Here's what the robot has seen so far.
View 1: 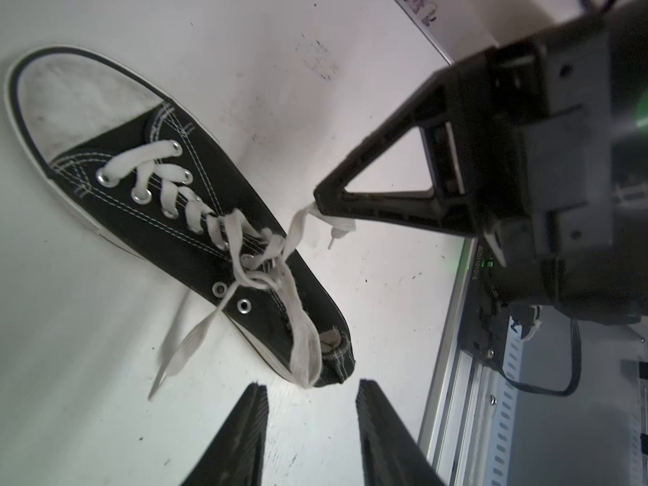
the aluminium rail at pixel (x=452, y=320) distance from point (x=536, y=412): 18 centimetres
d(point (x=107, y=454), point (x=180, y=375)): 5 centimetres
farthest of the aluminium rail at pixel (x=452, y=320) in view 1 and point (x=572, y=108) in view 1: The aluminium rail at pixel (x=452, y=320) in view 1
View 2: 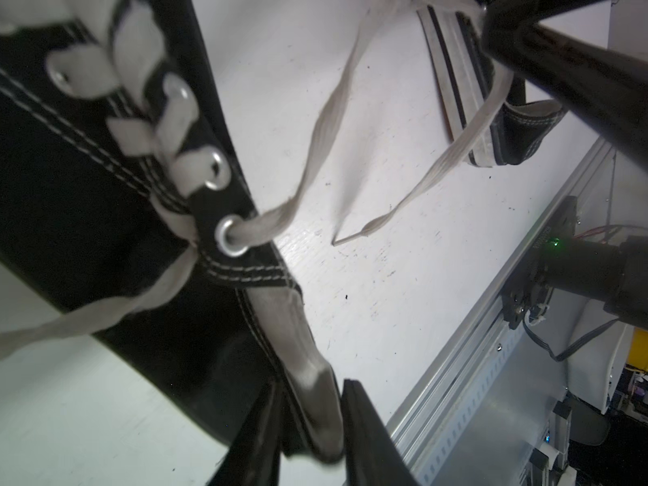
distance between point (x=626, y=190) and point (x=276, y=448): 77 centimetres
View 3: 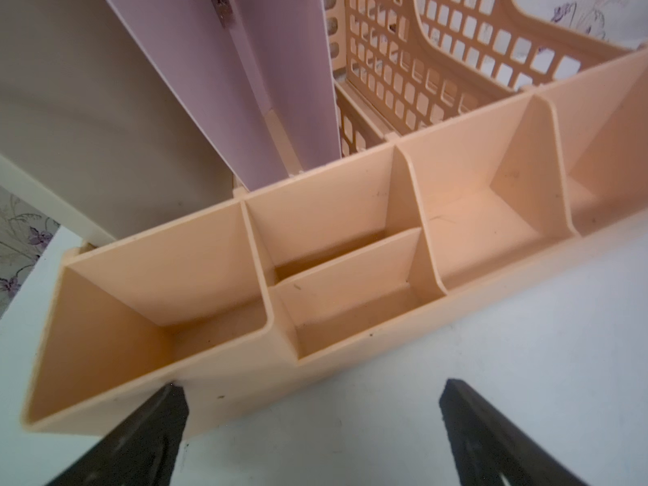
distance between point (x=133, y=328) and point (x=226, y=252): 6 centimetres
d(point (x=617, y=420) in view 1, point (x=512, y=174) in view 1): 63 centimetres
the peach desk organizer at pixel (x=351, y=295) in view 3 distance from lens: 16 centimetres
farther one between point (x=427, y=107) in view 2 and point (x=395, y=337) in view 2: Point (x=395, y=337) in view 2
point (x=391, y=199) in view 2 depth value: 19 centimetres
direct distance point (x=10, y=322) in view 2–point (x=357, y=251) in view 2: 16 centimetres
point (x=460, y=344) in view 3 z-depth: 17 centimetres
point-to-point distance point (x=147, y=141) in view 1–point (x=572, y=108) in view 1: 19 centimetres
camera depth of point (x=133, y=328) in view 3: 14 centimetres
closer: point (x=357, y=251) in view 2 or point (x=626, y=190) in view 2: Point (x=357, y=251) in view 2
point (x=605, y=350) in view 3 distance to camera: 16 centimetres
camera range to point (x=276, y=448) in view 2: 7 centimetres
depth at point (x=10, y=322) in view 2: 9 centimetres
